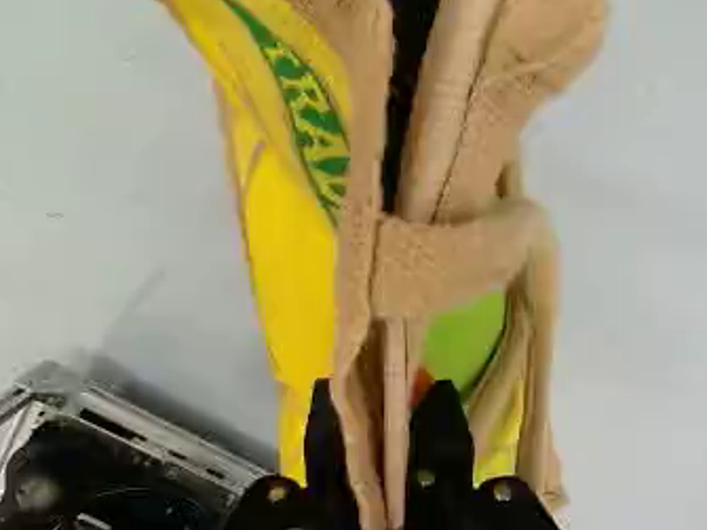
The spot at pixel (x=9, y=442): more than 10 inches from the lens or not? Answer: yep
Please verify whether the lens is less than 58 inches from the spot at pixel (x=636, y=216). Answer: yep
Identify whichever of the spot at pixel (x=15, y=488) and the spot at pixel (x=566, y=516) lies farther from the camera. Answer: the spot at pixel (x=566, y=516)
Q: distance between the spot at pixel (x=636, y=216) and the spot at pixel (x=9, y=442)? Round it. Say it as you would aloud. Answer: thirty-one inches
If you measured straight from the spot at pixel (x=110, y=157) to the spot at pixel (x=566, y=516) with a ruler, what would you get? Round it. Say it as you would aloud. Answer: thirty inches
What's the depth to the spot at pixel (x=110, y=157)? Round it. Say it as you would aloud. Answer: twenty-four inches
